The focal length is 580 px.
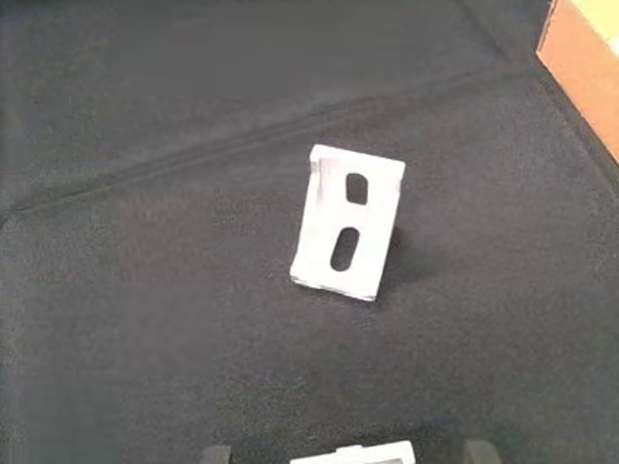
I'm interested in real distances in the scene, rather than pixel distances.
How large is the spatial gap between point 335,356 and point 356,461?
60mm

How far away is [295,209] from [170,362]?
0.08 metres

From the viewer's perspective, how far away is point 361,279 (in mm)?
227

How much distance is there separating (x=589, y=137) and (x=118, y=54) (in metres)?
0.24

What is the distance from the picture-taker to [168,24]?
321 mm

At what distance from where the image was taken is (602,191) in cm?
25.1

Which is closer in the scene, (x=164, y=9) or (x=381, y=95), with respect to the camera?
(x=381, y=95)

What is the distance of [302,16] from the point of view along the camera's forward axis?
0.32 meters

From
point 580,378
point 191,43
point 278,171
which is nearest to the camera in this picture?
point 580,378

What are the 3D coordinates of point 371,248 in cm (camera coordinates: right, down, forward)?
(2.5, 0.7, 22.9)

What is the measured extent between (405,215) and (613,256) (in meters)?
0.09

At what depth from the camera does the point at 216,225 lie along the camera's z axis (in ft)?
0.82

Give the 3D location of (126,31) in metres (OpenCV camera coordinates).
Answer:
(-0.101, -0.110, 0.320)

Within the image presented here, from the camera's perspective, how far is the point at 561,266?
0.23 m

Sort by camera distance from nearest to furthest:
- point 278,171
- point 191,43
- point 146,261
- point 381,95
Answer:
1. point 146,261
2. point 278,171
3. point 381,95
4. point 191,43

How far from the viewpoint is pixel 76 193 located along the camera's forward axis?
264 mm

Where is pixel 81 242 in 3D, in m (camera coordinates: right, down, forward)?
(-0.100, 0.005, 0.250)

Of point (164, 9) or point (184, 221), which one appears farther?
point (164, 9)

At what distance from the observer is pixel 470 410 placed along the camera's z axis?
0.20 metres

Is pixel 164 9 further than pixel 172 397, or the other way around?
pixel 164 9

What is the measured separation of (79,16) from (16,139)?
0.292 ft

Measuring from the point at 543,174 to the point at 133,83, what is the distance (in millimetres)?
206

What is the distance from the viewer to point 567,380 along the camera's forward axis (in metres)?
0.21
